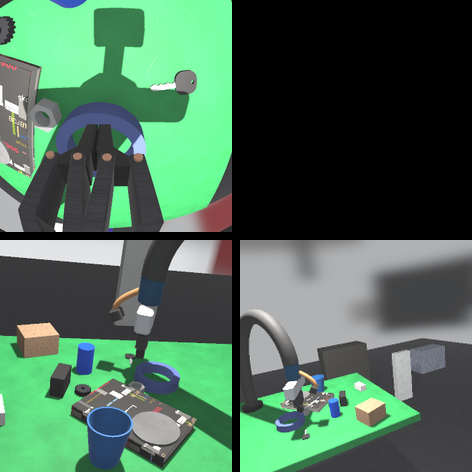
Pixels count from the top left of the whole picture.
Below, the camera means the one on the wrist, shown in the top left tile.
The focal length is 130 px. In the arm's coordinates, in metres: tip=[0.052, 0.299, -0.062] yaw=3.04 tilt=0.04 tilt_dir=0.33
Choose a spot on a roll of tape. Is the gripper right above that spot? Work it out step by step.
Roll of tape: pixel (101, 117)
Spot straight below the gripper: (103, 116)
Error right in the picture ≈ -0.001 m
Error up in the picture ≈ -0.001 m
Picture right, in the arm's axes = (cos(yaw), sin(yaw)) = (cos(3.04), sin(3.04)) = (-0.995, 0.101)
Picture up, in the arm's axes = (-sin(yaw), cos(yaw)) = (-0.101, -0.995)
Move = error right × picture right + error up × picture up = -0.001 × (-0.995, 0.101) + (-0.001) × (-0.101, -0.995) = (0.001, 0.001) m
Goal = tip + move = (0.052, 0.299) + (0.001, 0.001) = (0.053, 0.300) m
Distance to move = √(0.001² + 0.001²) = 0.001 m
Lined up (within 0.02 m)? 0.001 < 0.02, so yes
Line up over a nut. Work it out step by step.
Nut: pixel (42, 119)
Spot straight below the gripper: (103, 116)
Error right in the picture ≈ -0.077 m
Error up in the picture ≈ -0.017 m
Picture right, in the arm's axes = (cos(yaw), sin(yaw)) = (cos(3.04), sin(3.04)) = (-0.995, 0.101)
Picture up, in the arm's axes = (-sin(yaw), cos(yaw)) = (-0.101, -0.995)
Move = error right × picture right + error up × picture up = -0.077 × (-0.995, 0.101) + (-0.017) × (-0.101, -0.995) = (0.078, 0.009) m
Goal = tip + move = (0.052, 0.299) + (0.078, 0.009) = (0.130, 0.308) m
Distance to move = √(0.078² + 0.009²) = 0.079 m
Lined up already (within 0.02 m)? 0.079 ≥ 0.02, so no
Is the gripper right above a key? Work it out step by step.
Key: pixel (180, 83)
Spot straight below the gripper: (103, 116)
Error right in the picture ≈ 0.077 m
Error up in the picture ≈ 0.028 m
Picture right, in the arm's axes = (cos(yaw), sin(yaw)) = (cos(3.04), sin(3.04)) = (-0.995, 0.101)
Picture up, in the arm's axes = (-sin(yaw), cos(yaw)) = (-0.101, -0.995)
Move = error right × picture right + error up × picture up = 0.077 × (-0.995, 0.101) + 0.028 × (-0.101, -0.995) = (-0.079, -0.020) m
Goal = tip + move = (0.052, 0.299) + (-0.079, -0.020) = (-0.027, 0.279) m
Distance to move = √((-0.079)² + (-0.020)²) = 0.081 m
Lined up (within 0.02 m)? 0.081 ≥ 0.02, so no
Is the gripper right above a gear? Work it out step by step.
Gear: pixel (5, 32)
Spot straight below the gripper: (103, 116)
Error right in the picture ≈ -0.105 m
Error up in the picture ≈ 0.092 m
Picture right, in the arm's axes = (cos(yaw), sin(yaw)) = (cos(3.04), sin(3.04)) = (-0.995, 0.101)
Picture up, in the arm's axes = (-sin(yaw), cos(yaw)) = (-0.101, -0.995)
Move = error right × picture right + error up × picture up = -0.105 × (-0.995, 0.101) + 0.092 × (-0.101, -0.995) = (0.095, -0.102) m
Goal = tip + move = (0.052, 0.299) + (0.095, -0.102) = (0.147, 0.197) m
Distance to move = √(0.095² + (-0.102)²) = 0.139 m
Lined up (within 0.02 m)? 0.139 ≥ 0.02, so no
